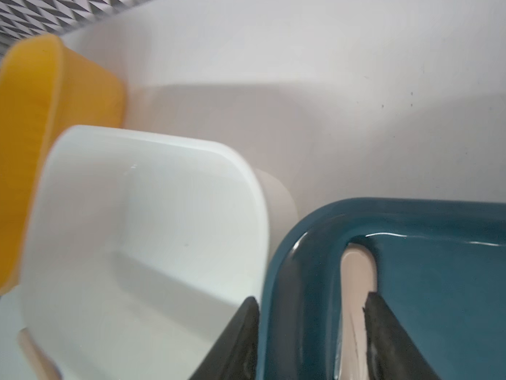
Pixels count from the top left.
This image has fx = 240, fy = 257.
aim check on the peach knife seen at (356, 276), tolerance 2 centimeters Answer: no
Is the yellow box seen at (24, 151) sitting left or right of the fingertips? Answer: left
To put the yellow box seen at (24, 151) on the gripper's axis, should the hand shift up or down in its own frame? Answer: down
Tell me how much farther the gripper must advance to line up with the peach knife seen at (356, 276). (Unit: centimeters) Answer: roughly 3.8 centimeters
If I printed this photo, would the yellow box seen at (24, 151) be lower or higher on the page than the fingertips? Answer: higher
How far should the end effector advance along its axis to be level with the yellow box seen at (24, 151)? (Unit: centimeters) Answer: roughly 23.6 centimeters
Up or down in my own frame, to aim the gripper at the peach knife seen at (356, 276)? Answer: down
